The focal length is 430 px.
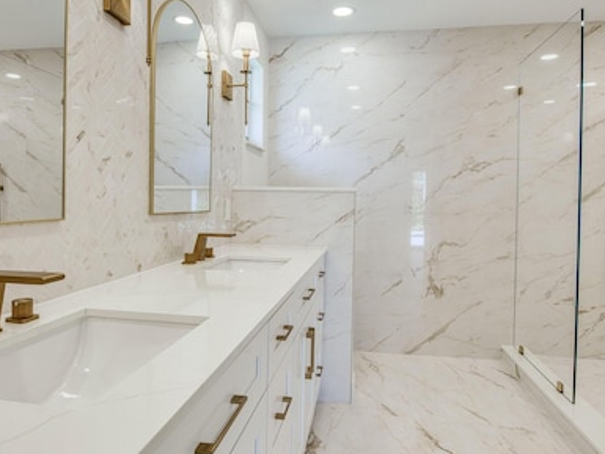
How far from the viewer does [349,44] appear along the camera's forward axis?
3390 mm

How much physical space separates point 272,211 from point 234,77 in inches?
34.6

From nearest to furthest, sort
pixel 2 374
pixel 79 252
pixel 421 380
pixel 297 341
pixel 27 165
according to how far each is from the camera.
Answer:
1. pixel 2 374
2. pixel 27 165
3. pixel 79 252
4. pixel 297 341
5. pixel 421 380

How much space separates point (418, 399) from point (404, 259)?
1.07 meters

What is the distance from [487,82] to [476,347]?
2.02m

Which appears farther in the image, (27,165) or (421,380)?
(421,380)

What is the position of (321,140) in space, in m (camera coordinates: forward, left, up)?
(3.46, -0.15, 0.71)

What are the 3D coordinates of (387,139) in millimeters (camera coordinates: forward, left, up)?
(3392, -662, 705)

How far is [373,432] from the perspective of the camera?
7.57 ft

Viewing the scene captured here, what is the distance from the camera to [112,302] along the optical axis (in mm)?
1112

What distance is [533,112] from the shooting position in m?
3.08

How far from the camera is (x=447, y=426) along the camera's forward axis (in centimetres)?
240

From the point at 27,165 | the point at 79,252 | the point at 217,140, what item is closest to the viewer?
the point at 27,165

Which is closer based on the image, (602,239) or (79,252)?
(79,252)

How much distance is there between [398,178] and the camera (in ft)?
11.2

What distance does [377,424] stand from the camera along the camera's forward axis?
2.39 meters

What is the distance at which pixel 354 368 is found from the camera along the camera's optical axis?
316 centimetres

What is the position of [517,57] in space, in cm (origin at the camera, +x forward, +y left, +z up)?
(325, -161, 129)

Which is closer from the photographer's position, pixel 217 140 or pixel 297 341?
pixel 297 341

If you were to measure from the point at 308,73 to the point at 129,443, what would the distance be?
3.33 m

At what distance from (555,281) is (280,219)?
7.00 feet

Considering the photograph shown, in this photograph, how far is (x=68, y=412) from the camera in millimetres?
539

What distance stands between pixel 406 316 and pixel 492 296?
0.66 metres
